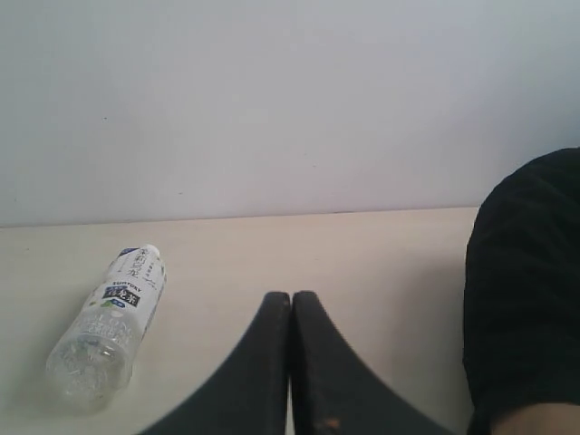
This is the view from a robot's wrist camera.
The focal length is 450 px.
Operator: fingertips to the black sleeve at pixel (x=525, y=299) under 58 centimetres? True or false?
Robot: true
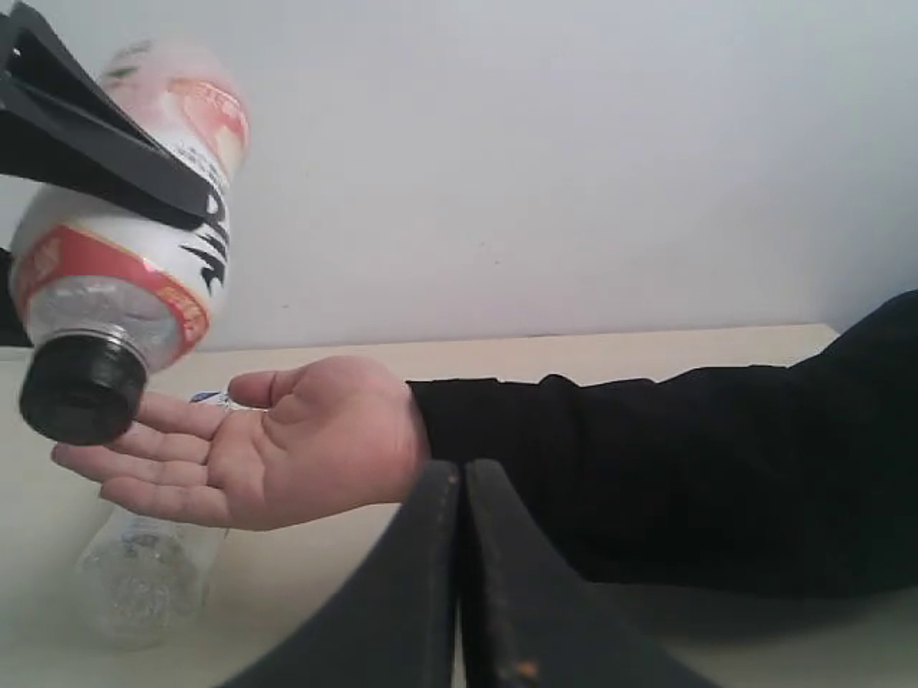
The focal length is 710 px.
Operator: fingertips to the held bottle at pixel (x=129, y=244) under 20 centimetres? True or false?
Robot: true
